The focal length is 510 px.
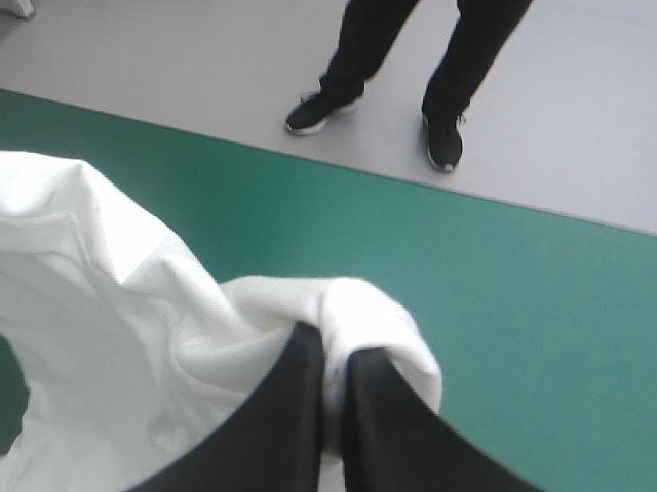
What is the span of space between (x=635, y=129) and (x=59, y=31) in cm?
195.0

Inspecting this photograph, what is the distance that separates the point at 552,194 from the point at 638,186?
9.83 inches

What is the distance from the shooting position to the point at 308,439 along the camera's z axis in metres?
0.07

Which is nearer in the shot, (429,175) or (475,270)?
(475,270)

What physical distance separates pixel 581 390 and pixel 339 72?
1.12 metres

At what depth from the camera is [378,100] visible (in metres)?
1.62

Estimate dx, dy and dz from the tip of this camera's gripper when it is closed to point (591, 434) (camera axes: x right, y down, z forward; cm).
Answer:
(22.4, 14.9, 31.4)

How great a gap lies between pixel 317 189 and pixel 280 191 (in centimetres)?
4.2

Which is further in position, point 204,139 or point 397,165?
point 397,165

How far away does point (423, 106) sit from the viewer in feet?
4.83

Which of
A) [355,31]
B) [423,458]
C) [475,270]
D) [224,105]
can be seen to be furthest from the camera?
[224,105]

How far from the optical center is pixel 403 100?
162.0cm

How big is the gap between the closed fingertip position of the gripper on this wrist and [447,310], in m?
0.40

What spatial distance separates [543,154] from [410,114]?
1.348ft

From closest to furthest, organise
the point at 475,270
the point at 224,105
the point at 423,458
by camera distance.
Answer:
the point at 423,458 < the point at 475,270 < the point at 224,105

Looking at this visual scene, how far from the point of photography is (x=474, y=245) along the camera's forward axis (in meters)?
0.54

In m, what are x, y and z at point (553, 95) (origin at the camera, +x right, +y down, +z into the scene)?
(0.726, -0.405, 1.637)

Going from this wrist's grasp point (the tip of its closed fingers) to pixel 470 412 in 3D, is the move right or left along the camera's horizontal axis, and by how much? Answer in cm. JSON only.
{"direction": "right", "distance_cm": 12.4}

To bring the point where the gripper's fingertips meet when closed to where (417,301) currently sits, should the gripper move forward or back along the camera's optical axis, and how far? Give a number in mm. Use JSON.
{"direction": "forward", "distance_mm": 381}

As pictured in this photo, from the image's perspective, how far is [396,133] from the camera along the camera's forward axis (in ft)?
5.06

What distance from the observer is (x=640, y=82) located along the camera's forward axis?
1.68 metres

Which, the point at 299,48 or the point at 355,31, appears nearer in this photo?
the point at 355,31

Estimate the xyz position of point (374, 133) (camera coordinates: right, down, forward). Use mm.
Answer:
(143, -269, 1543)

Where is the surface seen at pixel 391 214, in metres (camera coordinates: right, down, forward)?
(0.072, -0.008, 0.562)

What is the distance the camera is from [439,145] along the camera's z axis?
1445 mm

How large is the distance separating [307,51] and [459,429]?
1.54 meters

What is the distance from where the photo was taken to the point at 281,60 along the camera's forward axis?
1.73 m
